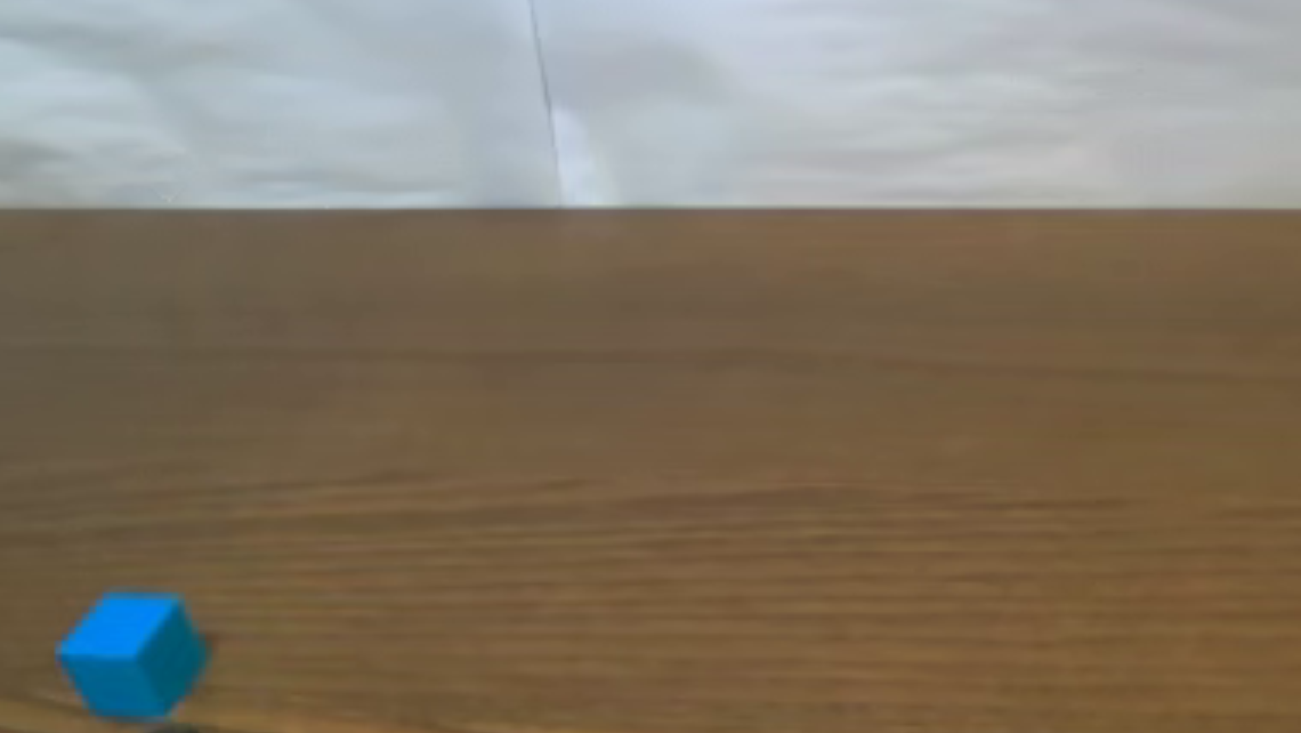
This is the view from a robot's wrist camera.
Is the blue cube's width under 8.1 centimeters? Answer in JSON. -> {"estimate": true}
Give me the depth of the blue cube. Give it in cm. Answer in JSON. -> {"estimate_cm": 33.1}
